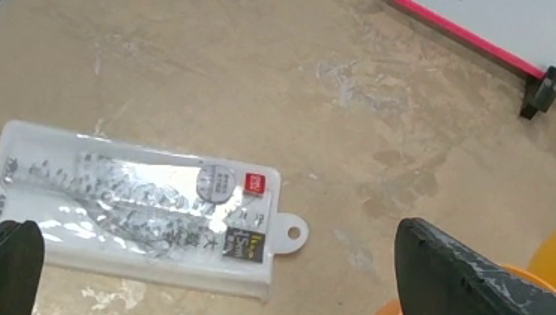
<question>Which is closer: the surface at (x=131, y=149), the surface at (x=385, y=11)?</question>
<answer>The surface at (x=131, y=149).</answer>
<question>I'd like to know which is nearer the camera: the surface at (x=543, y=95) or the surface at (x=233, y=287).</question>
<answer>The surface at (x=233, y=287).</answer>
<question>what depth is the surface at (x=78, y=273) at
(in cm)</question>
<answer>Approximately 36.8cm.</answer>
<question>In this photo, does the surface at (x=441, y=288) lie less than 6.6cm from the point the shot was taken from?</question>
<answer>No.</answer>
